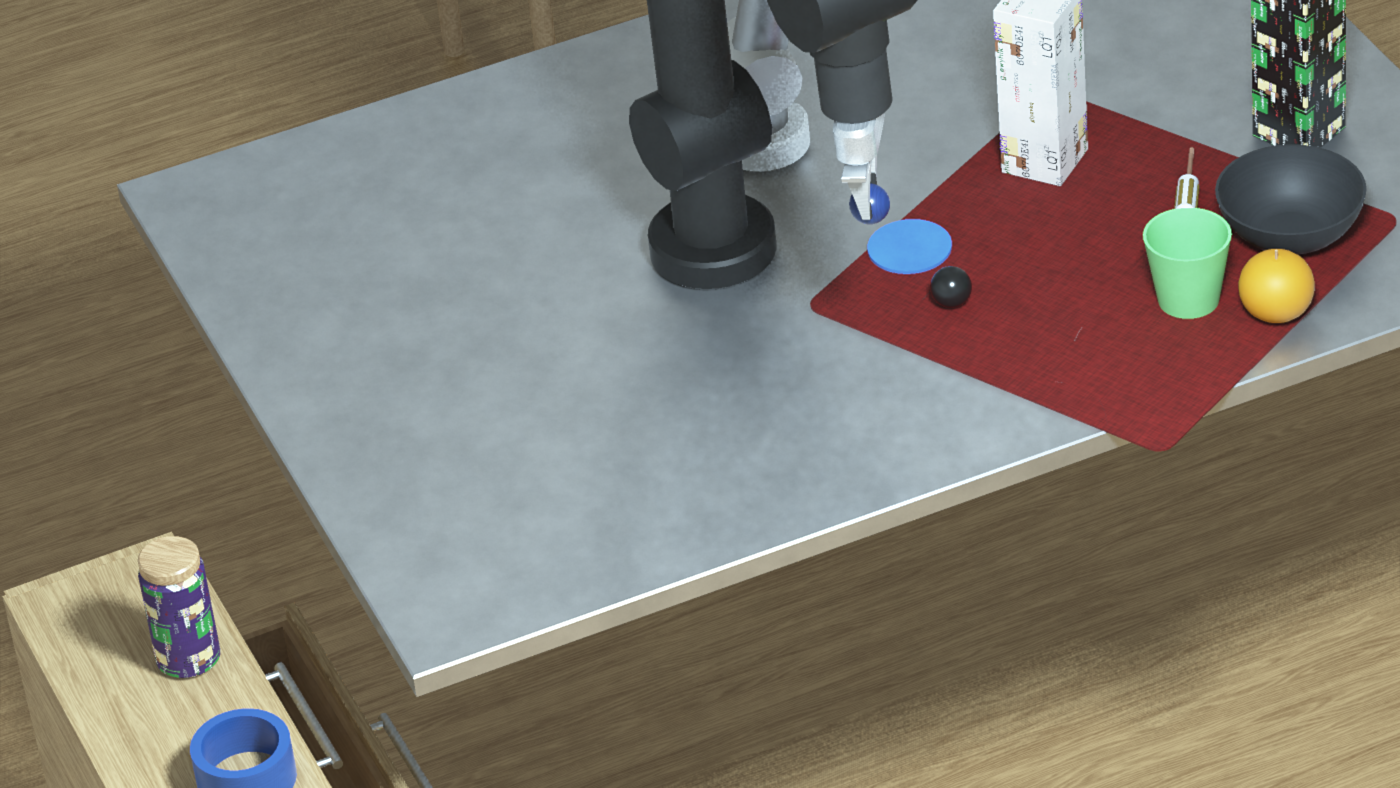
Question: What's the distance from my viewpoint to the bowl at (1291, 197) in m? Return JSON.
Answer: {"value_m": 5.01}

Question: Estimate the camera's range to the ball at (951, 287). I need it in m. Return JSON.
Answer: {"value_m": 4.90}

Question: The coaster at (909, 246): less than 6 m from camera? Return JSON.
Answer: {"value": true}

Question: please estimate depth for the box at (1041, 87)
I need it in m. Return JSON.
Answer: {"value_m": 5.00}

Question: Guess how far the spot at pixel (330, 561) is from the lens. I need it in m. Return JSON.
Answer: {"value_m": 5.81}

